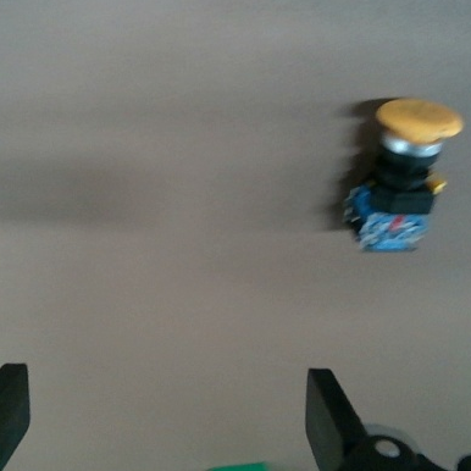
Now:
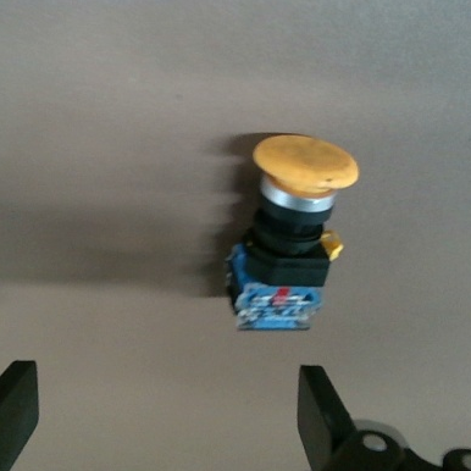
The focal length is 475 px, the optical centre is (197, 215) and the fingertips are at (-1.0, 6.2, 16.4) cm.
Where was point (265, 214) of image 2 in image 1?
[384, 160]
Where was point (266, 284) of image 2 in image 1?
[387, 213]
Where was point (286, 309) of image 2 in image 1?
[399, 233]
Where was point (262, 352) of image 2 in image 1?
[377, 270]
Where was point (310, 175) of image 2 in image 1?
[426, 127]
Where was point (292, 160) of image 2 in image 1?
[410, 117]
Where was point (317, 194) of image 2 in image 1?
[430, 142]
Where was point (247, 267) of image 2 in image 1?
[370, 202]
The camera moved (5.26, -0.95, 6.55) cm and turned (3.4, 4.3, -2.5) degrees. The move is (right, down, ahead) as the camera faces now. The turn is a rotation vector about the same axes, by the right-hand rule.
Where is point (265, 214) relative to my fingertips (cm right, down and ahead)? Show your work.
Match in image 1: (384, 160)
Lens distortion: small
Without the rotation = (384, 160) rotated by (-3.4, -4.3, 2.5) degrees = (345, 197)
Shift in x = 345 - 265 = 80 px
Pixels from centre = 345 - 197 = 148 px
Depth = (focal length · move right - pixels from centre · move ahead) / shift = (475 · 5.26 - 148 · 6.55) / 80 = (2498.5 - 969.4) / 80 = 1529.1 / 80 = 19.1 cm
Right of the camera = (x - centre x) · depth / focal length = (265 - 197) · 19.1 / 475 = 2.7 cm
Down from the camera = (y - centre y) · depth / focal length = (214 - 215) · 19.1 / 475 = 0.0 cm
From the fingertips = (right, down, depth) - fingertips = (2.7, 0.0, 19.1) - (-1.0, 6.2, 16.4) = (3.7, -6.2, 2.7) cm
Would the fingertips close on that exact spot? no
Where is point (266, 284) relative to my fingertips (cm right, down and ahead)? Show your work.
Match in image 1: (387, 213)
Lens distortion: small
Without the rotation = (387, 213) rotated by (-3.4, -4.3, 2.5) degrees = (346, 248)
Shift in x = 346 - 266 = 80 px
Pixels from centre = 346 - 197 = 149 px
Depth = (focal length · move right - pixels from centre · move ahead) / shift = (475 · 5.26 - 149 · 6.55) / 80 = (2498.5 - 975.95) / 80 = 1522.55 / 80 = 19.0 cm
Right of the camera = (x - centre x) · depth / focal length = (266 - 197) · 19.0 / 475 = 2.8 cm
Down from the camera = (y - centre y) · depth / focal length = (284 - 215) · 19.0 / 475 = 2.8 cm
From the fingertips = (right, down, depth) - fingertips = (2.8, 2.8, 19.0) - (-1.0, 6.2, 16.4) = (3.8, -3.4, 2.6) cm
Would the fingertips close on that exact spot? no
